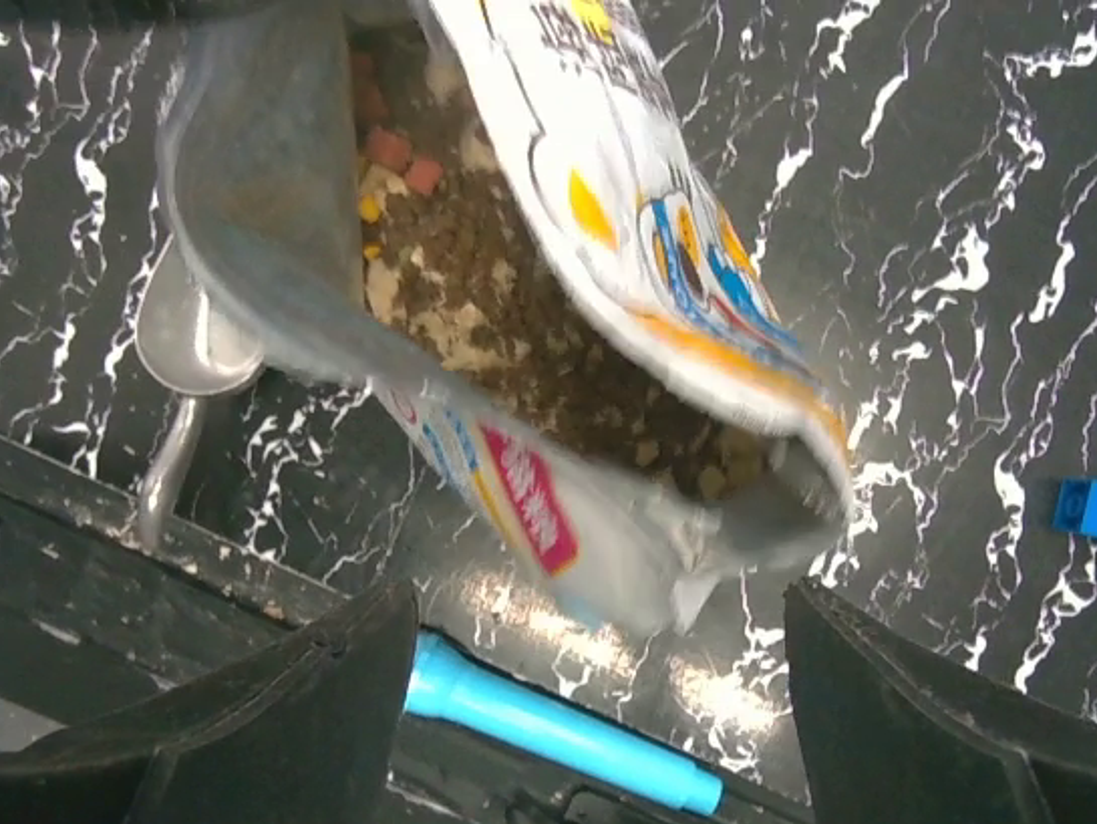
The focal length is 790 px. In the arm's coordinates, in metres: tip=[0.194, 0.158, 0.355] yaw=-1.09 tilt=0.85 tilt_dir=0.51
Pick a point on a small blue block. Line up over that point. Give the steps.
Small blue block: pixel (1093, 508)
Where the gripper would land: (607, 559)
Offset right in the image ≈ 0.277 m
Offset up in the image ≈ 0.007 m
Image right, in the arm's axes = (cos(yaw), sin(yaw)) = (cos(-1.09), sin(-1.09)) = (0.462, -0.887)
Image up, in the arm's axes = (-sin(yaw), cos(yaw)) = (0.887, 0.462)
Move = offset right * image right + offset up * image up = 0.277 * (0.462, -0.887) + 0.007 * (0.887, 0.462) = (0.134, -0.242) m
Target = tip + move = (0.194, 0.158) + (0.134, -0.242) = (0.328, -0.084) m
Distance to move = sqrt(0.134^2 + (-0.242)^2) = 0.277 m
Lined up to begin with (within 0.02 m)? 0.277 >= 0.02, so no
